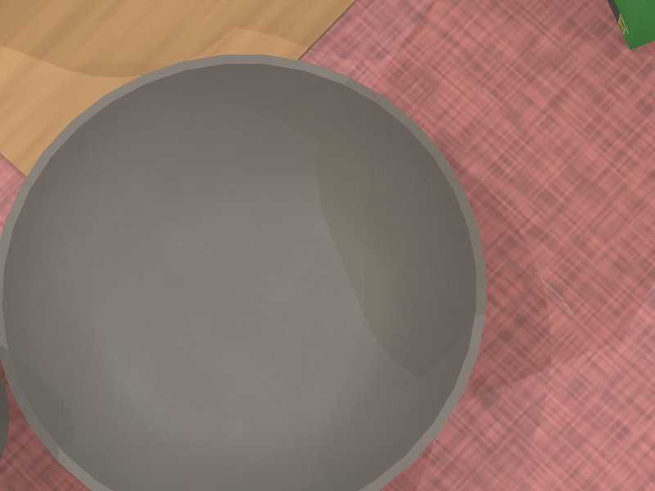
(1) What's the camera's distance to the point at 286,425 in millimeters?
Solution: I'd estimate 671 mm.
(2) Along the viewing direction, how far away is the point at 184,214 in millimeters?
Solution: 689 mm or so.
(3) How long would a straight line from the bowl at 240,284 to the point at 196,273 be in millimeters?
Solution: Just about 14 mm.
(4) Compute the depth of the point at 337,65 in camera coordinates. (Unit: millimeters)
Solution: The point at 337,65 sits about 706 mm away.
(5) How far away does the point at 196,273 sit from the point where this was shot in millimeters?
Solution: Depth: 684 mm.
